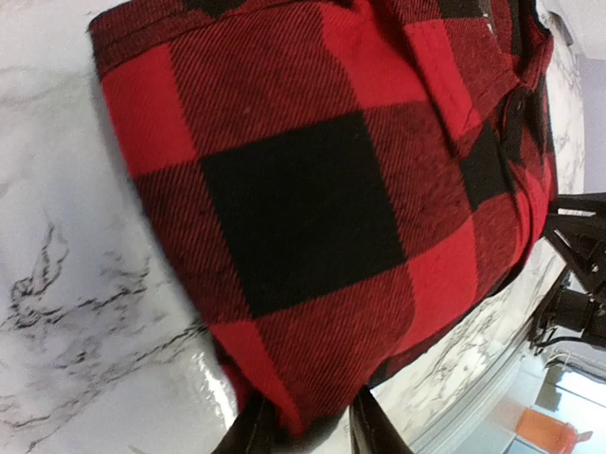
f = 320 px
Estimate the distance between the camera and pixel (498, 156). I need it in millimeters.
107
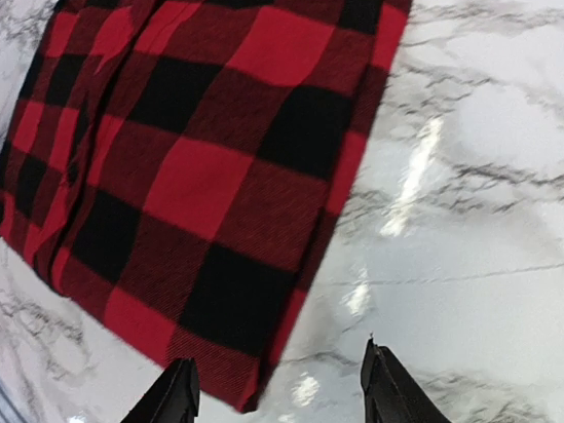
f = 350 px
Estimate the distance between the camera and pixel (179, 187). I need it in millimeters.
173
